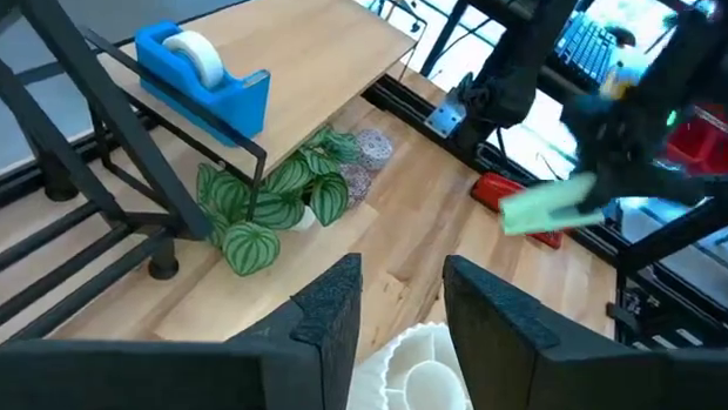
Prompt: what depth is the spot at pixel (382, 62) at
Response: 20.9 in

Prompt: What's the depth of the spot at pixel (458, 201) in this frame?
Response: 25.6 in

Prompt: Checking: how far is the spot at pixel (249, 28) from the spot at pixel (382, 62)?
Response: 7.1 in

Prompt: Quick one: depth of the spot at pixel (249, 28)?
Response: 18.3 in

Prompt: Which has more distance from the camera: the spot at pixel (520, 108) or the spot at pixel (575, 19)?
Response: The spot at pixel (575, 19)

